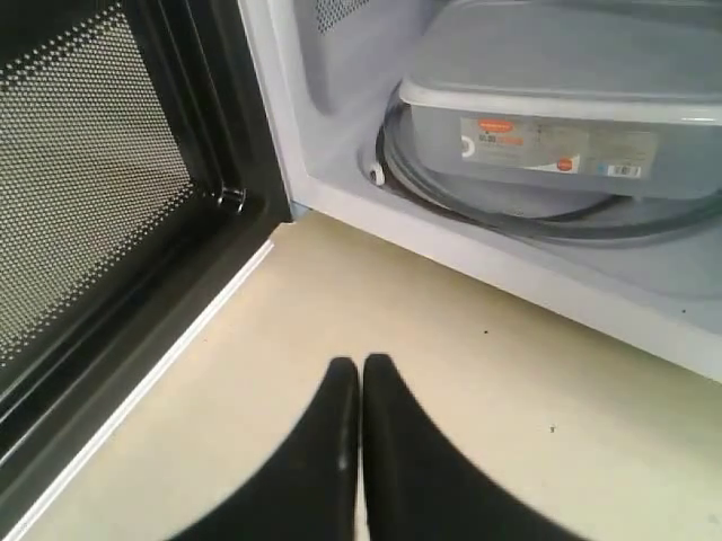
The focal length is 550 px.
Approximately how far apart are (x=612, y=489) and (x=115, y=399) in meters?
0.253

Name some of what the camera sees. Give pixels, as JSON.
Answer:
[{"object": "glass turntable", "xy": [508, 213]}]

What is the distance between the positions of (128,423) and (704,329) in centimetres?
30.1

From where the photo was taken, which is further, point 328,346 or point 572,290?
point 328,346

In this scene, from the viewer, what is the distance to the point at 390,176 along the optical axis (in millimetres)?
365

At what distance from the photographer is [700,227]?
1.018 ft

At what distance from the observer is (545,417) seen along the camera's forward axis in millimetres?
294

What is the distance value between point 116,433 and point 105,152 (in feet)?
0.499

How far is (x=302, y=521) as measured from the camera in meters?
0.062

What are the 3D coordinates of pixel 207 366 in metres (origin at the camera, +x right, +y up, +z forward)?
(-0.091, -0.072, 0.334)

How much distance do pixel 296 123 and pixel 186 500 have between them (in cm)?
22.1

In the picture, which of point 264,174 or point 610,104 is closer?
point 610,104

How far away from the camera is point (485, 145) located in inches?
12.55

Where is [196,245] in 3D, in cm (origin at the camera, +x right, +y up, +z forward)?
(-9.5, 0.1, 32.7)

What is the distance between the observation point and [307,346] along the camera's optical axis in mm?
339

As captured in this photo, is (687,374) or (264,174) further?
(264,174)

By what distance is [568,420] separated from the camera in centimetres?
29.2

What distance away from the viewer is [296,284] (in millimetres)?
376
